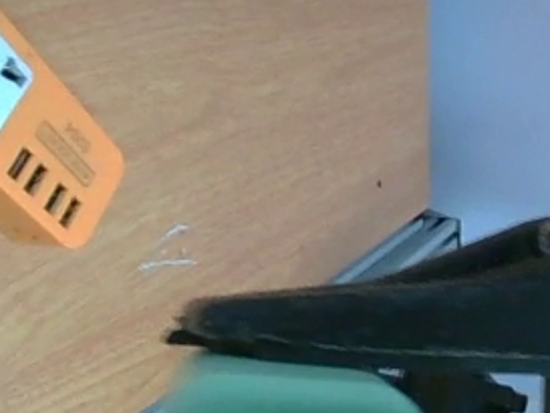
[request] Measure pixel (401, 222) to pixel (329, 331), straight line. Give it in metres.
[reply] It comes to 0.604 m.
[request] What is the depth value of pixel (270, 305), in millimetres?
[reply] 86 mm or so.
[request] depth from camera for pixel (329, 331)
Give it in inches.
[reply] About 3.3 in.
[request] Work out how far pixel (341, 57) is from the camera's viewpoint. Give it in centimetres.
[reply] Maybe 55.5 cm.
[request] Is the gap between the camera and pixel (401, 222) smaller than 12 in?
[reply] No
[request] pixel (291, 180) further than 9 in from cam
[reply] Yes
